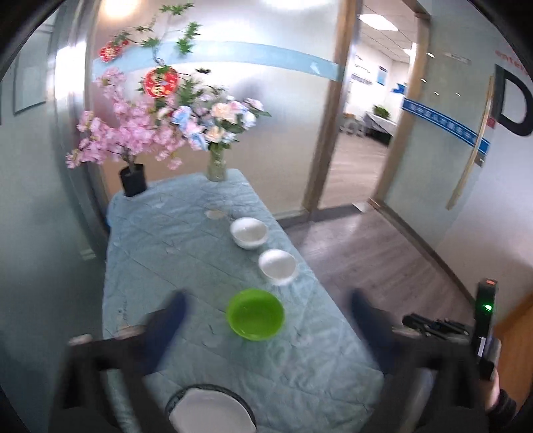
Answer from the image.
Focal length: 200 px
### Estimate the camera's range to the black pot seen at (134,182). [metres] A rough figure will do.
Looking through the camera, the black pot seen at (134,182) is about 0.72 metres away.

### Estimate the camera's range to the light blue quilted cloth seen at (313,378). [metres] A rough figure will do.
Looking through the camera, the light blue quilted cloth seen at (313,378) is about 0.36 metres away.

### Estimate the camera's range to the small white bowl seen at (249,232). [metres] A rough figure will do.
Looking through the camera, the small white bowl seen at (249,232) is about 0.69 metres away.

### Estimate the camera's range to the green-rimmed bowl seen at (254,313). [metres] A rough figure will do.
Looking through the camera, the green-rimmed bowl seen at (254,313) is about 0.46 metres away.

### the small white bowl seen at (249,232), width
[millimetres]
To fit around the small white bowl seen at (249,232), the fingers should spread 121 millimetres.

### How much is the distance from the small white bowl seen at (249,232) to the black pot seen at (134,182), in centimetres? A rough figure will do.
The real-world distance between the small white bowl seen at (249,232) and the black pot seen at (134,182) is approximately 55 centimetres.

